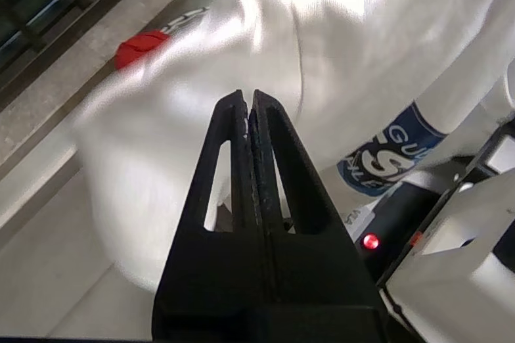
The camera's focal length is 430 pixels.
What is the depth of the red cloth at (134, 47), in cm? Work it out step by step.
Real size ≈ 10.7 cm
Endpoints: (114, 60), (161, 32)
Size in the image = √((161 − 114)² + (60 − 32)²) = 55 px
Depth = focal length × real size ÷ size in the image = 430 × 10.7 ÷ 55 = 83.7 cm
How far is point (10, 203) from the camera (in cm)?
101.9
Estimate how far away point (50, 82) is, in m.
0.925
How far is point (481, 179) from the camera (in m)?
0.564
